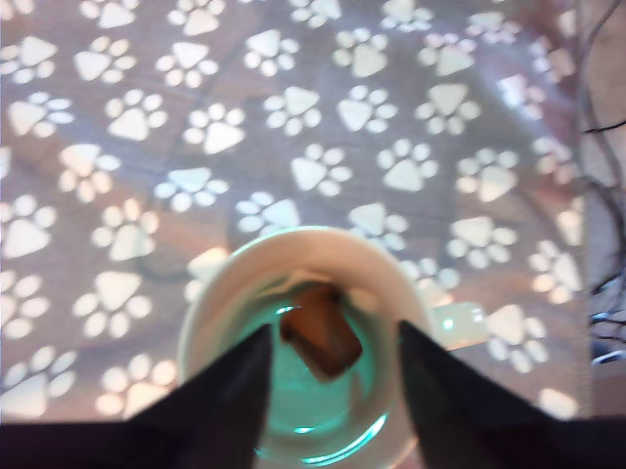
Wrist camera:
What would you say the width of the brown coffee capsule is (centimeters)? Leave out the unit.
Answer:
4.0
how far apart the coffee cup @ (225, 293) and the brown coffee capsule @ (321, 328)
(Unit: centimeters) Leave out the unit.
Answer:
5.5
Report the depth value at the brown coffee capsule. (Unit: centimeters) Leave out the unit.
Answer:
19.6
